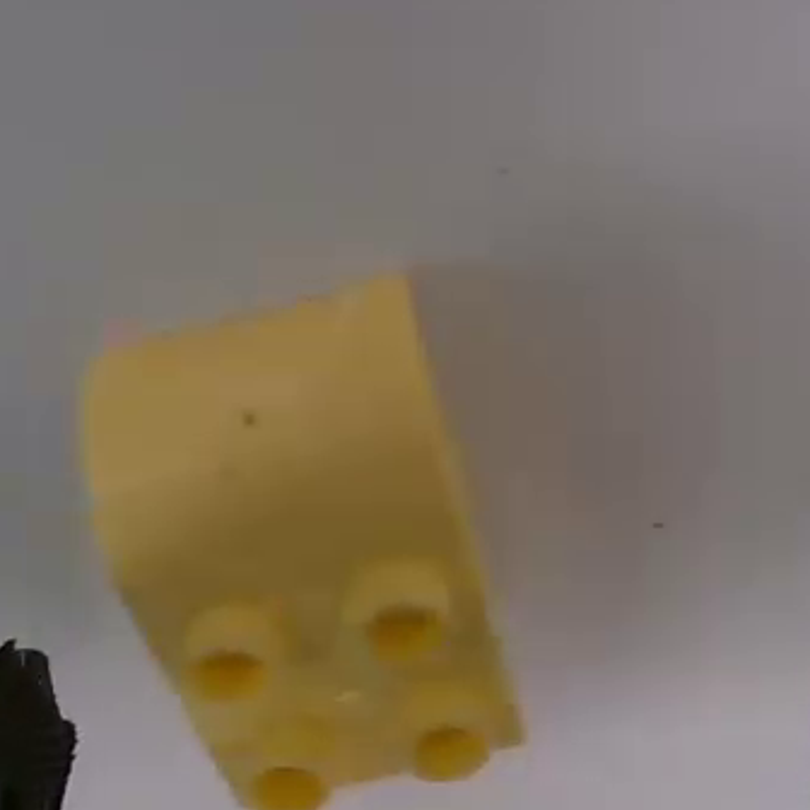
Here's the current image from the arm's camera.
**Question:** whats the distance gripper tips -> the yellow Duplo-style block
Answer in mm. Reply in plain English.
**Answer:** I'd put it at 31 millimetres.

